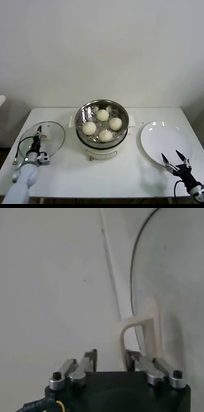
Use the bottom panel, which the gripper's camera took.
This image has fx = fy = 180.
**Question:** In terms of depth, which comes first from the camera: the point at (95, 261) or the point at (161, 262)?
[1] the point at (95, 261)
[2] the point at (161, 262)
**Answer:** [2]

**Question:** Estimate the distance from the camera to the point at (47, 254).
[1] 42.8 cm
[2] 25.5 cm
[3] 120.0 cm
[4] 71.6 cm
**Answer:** [1]

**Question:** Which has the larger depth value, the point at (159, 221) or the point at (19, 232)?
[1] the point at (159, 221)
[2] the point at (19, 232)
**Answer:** [2]

